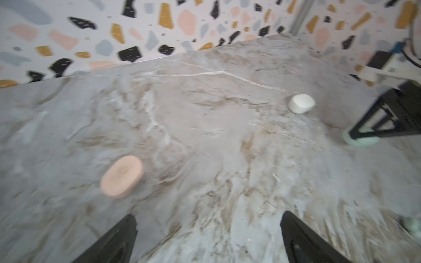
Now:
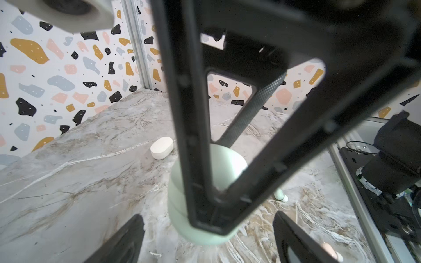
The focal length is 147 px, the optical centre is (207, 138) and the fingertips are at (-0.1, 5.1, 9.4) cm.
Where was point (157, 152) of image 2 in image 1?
[299, 106]
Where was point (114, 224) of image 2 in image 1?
[251, 137]
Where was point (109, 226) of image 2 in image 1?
[247, 135]
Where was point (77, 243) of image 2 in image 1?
[227, 131]
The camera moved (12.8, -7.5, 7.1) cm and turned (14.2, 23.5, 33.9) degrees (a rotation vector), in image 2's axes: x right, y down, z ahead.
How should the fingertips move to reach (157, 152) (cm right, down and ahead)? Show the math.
In image 1: (299, 106)
Lens distortion: small
Corrected for the turn = (299, 106) rotated by (-14.2, -23.5, -33.9) degrees = (212, 121)
Shift in x = 212 − 157 = 55 px
Pixels from centre = 212 − 207 = 5 px
Depth = (focal length × move right − pixels from centre × move ahead) ÷ shift = (147 × 12.8 − 5 × 7.1) ÷ 55 = (1881.6 − 35.5) ÷ 55 = 1846.1 ÷ 55 = 33.6 cm
Right of the camera ≈ -11.5 cm
Down from the camera ≈ 3.0 cm
From the fingertips = (right, down, depth) − fingertips = (-11.5, 3.0, 33.6) − (-0.1, 5.1, 9.4) = (-11.4, -2.1, 24.2) cm
Between the fingers? no
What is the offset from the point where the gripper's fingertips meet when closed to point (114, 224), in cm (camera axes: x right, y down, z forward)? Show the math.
In image 1: (251, 137)
Lens distortion: small
Corrected for the turn = (251, 137) rotated by (-14.2, -23.5, -33.9) degrees = (195, 165)
Shift in x = 195 − 114 = 81 px
Pixels from centre = 195 − 207 = -12 px
Depth = (focal length × move right − pixels from centre × move ahead) ÷ shift = (147 × 12.8 − (-12) × 7.1) ÷ 81 = (1881.6 − (-85.2)) ÷ 81 = 1966.8 ÷ 81 = 24.3 cm
Right of the camera ≈ -15.4 cm
Down from the camera ≈ 13.3 cm
From the fingertips = (right, down, depth) − fingertips = (-15.4, 13.3, 24.3) − (-0.1, 5.1, 9.4) = (-15.3, 8.2, 14.9) cm
Between the fingers? no
